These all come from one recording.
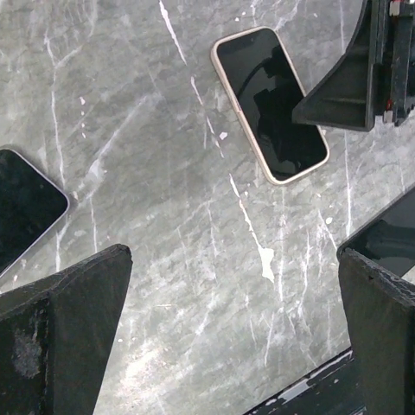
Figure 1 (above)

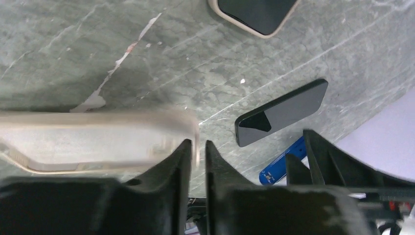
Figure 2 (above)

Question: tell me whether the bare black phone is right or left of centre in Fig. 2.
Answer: Right.

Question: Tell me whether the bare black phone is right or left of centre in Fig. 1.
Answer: Right.

